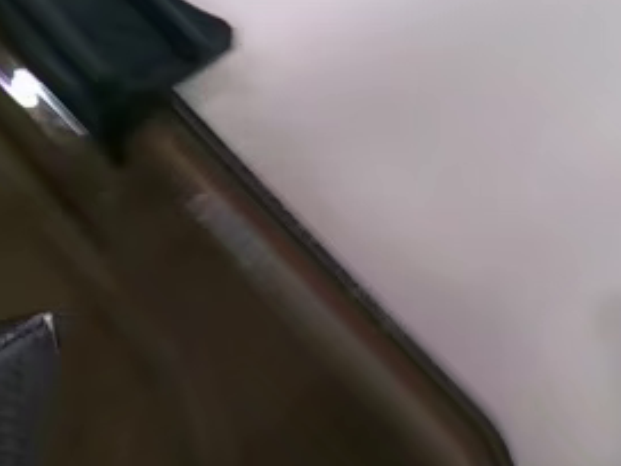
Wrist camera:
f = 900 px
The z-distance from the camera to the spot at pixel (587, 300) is 12.4 centimetres.
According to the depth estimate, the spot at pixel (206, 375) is 12.2 centimetres from the camera.
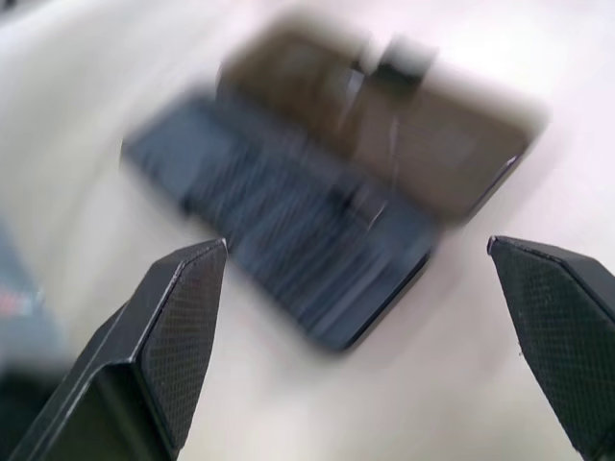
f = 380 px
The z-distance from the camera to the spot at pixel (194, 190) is 22.6 centimetres.
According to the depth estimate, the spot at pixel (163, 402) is 6.3 centimetres from the camera.
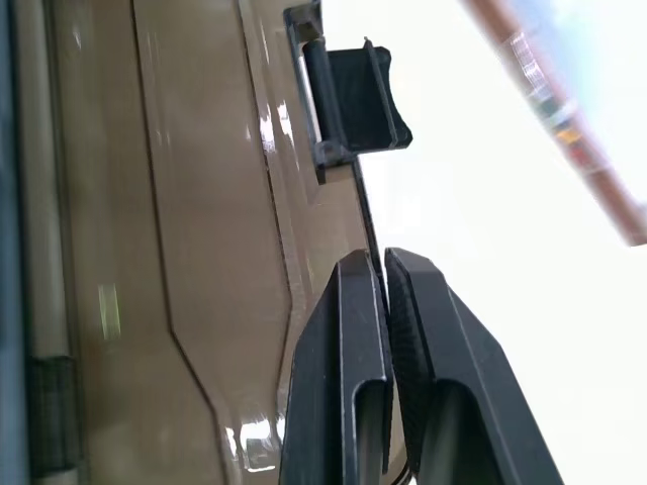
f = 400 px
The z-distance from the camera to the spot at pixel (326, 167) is 10.6 centimetres.
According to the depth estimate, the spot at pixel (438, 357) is 6.3 centimetres from the camera.
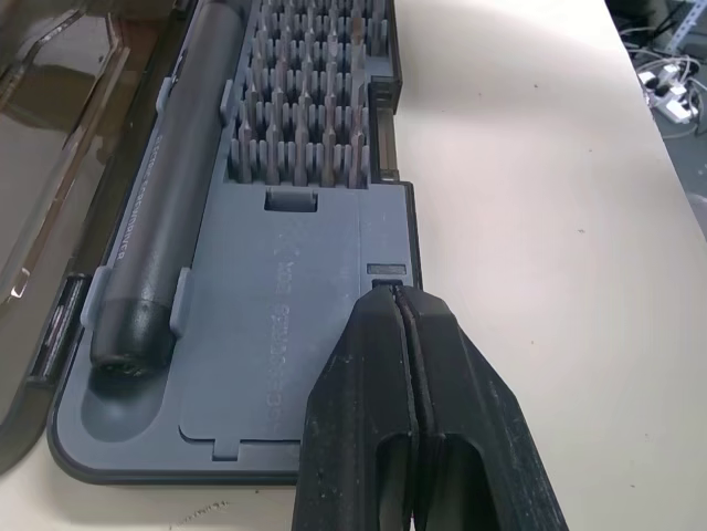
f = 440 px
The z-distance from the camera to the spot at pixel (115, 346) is 9.1 centimetres.
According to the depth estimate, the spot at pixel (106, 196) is 12.2 centimetres from the camera.
